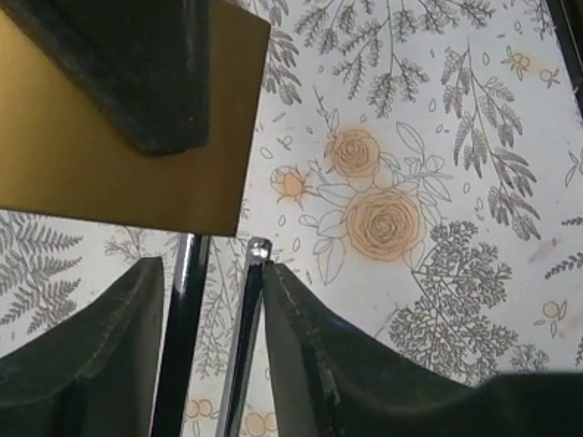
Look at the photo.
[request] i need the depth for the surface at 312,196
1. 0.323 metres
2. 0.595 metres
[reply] 1. 0.323 metres
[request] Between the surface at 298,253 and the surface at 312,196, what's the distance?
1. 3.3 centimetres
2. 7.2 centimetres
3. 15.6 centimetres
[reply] 1. 3.3 centimetres
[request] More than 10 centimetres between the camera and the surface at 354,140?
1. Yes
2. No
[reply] 1. Yes
